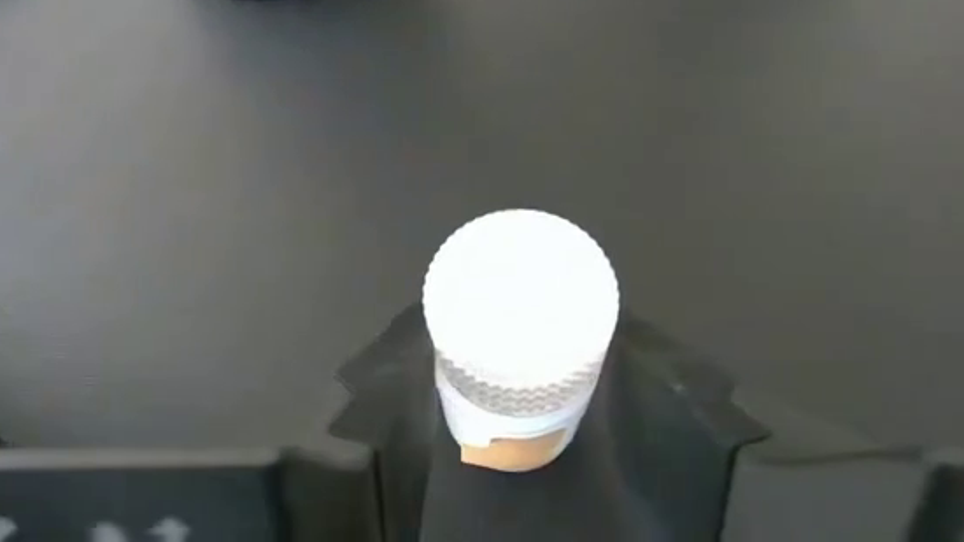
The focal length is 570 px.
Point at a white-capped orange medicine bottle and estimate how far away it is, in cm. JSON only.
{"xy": [521, 323], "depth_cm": 9.0}
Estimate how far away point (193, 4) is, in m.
0.25
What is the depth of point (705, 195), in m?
0.17
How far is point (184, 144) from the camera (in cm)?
20.2
